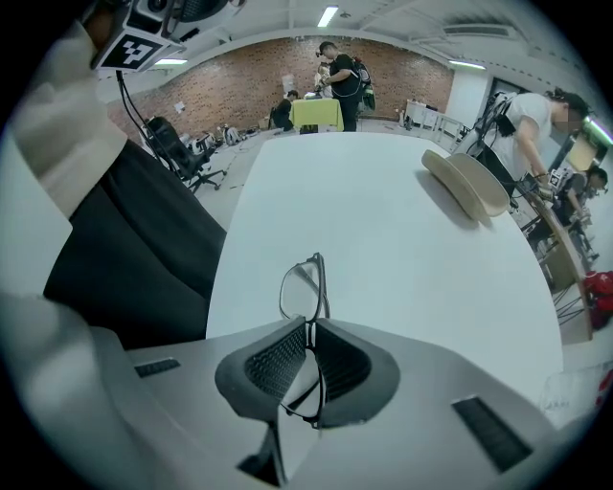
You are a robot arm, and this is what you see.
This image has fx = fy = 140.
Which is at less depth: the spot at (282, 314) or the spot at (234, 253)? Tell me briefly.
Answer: The spot at (282, 314) is nearer the lens.
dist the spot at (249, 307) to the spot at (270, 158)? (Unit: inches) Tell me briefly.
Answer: roughly 13.1 inches
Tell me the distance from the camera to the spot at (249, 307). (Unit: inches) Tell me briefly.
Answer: Looks like 5.4 inches.
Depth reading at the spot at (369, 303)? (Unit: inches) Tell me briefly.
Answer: About 5.1 inches.
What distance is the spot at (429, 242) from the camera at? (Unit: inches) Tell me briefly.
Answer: Around 6.3 inches.
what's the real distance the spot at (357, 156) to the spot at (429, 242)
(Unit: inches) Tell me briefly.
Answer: Estimated: 9.7 inches.
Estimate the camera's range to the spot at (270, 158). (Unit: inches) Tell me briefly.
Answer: Roughly 12.3 inches from the viewpoint.
